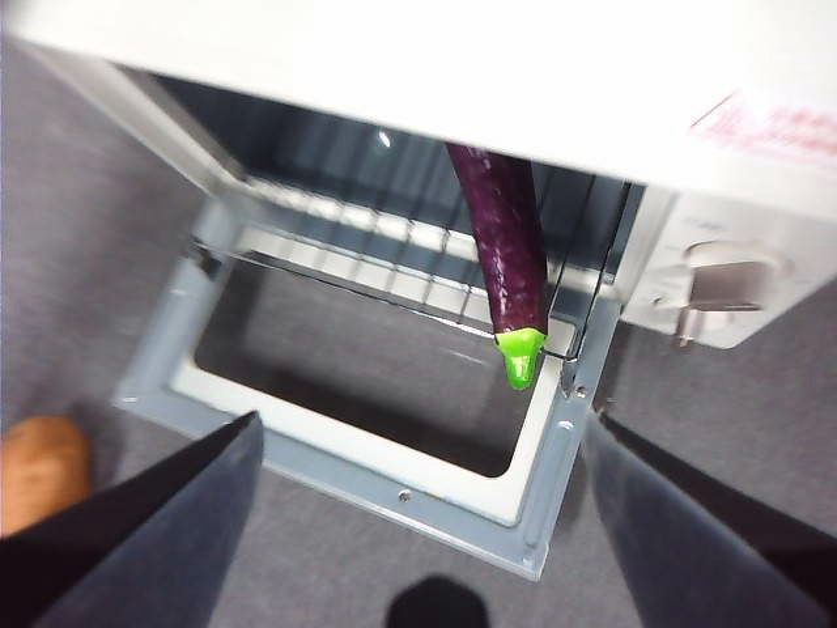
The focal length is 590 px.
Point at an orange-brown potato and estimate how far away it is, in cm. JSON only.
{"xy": [39, 472], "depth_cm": 38.3}
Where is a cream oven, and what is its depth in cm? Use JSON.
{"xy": [394, 54], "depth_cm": 22.8}
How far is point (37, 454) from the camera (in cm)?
38.7
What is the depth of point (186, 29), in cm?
25.0
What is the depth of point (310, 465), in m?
0.359
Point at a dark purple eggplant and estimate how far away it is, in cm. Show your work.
Pixel: (504, 250)
Edges: (482, 266), (544, 251)
Span in pixels = sqrt((544 - 482)**2 + (266 - 251)**2) = 64 px
Physical span ~ 3.2 cm
Depth = focal length * physical span / span in pixels = 590 * 3.2 / 64 = 29.5 cm
